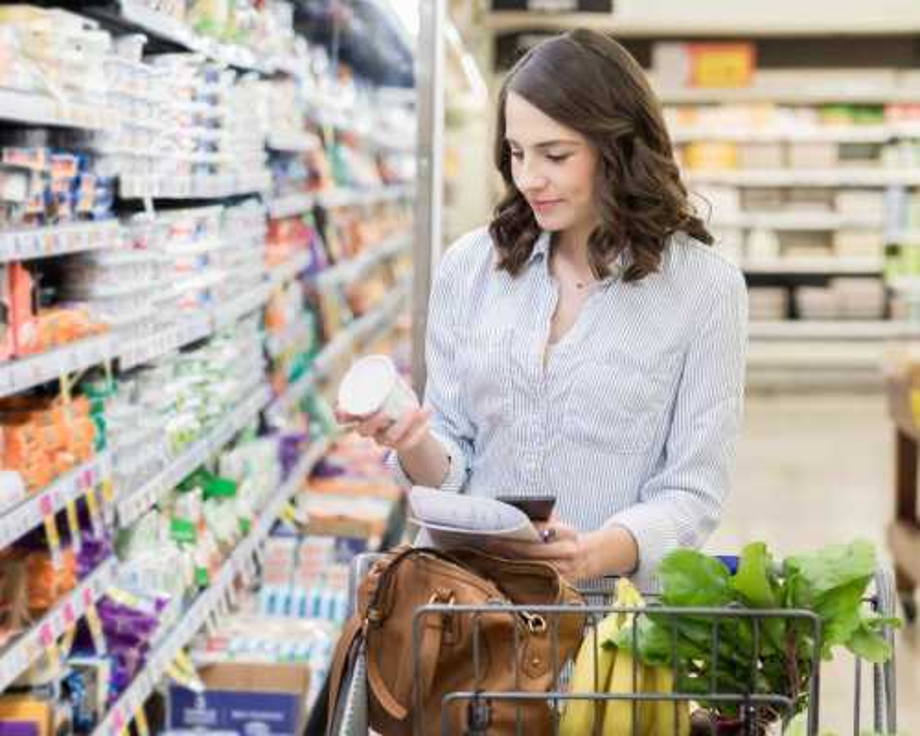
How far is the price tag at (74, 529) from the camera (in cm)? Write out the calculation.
Opposite edges: (71, 503), (77, 553)
Physical size ≈ 10.0 cm
Apparent size = √((77 - 71)² + (553 - 503)²) = 50 px
Focal length ≈ 1540 px
Depth = focal length × physical size / apparent size = 1540 × 10.0 / 50 = 308.0 cm
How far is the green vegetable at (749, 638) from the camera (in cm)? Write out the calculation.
Opposite edges: (619, 634), (890, 631)
Physical size ≈ 28.5 cm
Apparent size = √((890 - 619)² + (634 - 631)²) = 271 px
Depth = focal length × physical size / apparent size = 1540 × 28.5 / 271 = 162.0 cm
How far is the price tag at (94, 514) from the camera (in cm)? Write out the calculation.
Opposite edges: (91, 487), (99, 535)
Physical size ≈ 9.8 cm
Apparent size = √((99 - 91)² + (535 - 487)²) = 49 px
Depth = focal length × physical size / apparent size = 1540 × 9.8 / 49 = 308.0 cm
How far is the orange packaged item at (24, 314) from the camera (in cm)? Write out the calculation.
Opposite edges: (18, 262), (24, 355)
Physical size ≈ 16.8 cm
Apparent size = √((24 - 18)² + (355 - 262)²) = 93 px
Depth = focal length × physical size / apparent size = 1540 × 16.8 / 93 = 278.2 cm
